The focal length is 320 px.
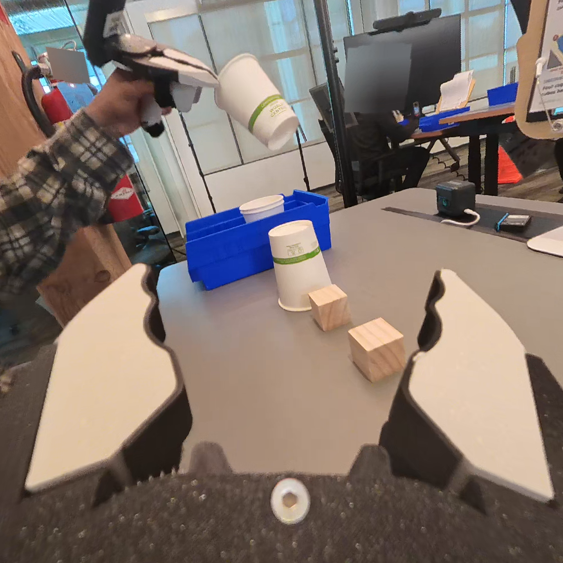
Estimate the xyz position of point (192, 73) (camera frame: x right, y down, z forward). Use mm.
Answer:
(-120, -285, 441)

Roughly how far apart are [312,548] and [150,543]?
0.023 meters

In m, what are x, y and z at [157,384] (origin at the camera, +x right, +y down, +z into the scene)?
(-0.028, 0.024, 0.073)

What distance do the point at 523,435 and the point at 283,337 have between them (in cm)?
34.7

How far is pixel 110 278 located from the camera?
81.6 cm

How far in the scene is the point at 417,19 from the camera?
12.533 ft

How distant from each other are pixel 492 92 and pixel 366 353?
2628mm

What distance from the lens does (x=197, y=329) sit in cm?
48.0

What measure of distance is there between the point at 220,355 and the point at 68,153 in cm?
36.7

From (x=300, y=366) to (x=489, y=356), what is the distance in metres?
0.275

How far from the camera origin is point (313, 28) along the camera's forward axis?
480.5cm

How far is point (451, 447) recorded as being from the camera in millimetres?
59

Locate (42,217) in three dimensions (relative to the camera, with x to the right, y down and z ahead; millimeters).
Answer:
(-354, -94, 486)

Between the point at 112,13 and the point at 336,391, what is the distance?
1.743 feet

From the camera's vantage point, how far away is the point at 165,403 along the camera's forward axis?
69 mm

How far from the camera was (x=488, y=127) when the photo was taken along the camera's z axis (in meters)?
1.888

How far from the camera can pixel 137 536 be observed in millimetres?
46

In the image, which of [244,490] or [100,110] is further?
[100,110]

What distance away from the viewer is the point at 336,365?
12.96 inches
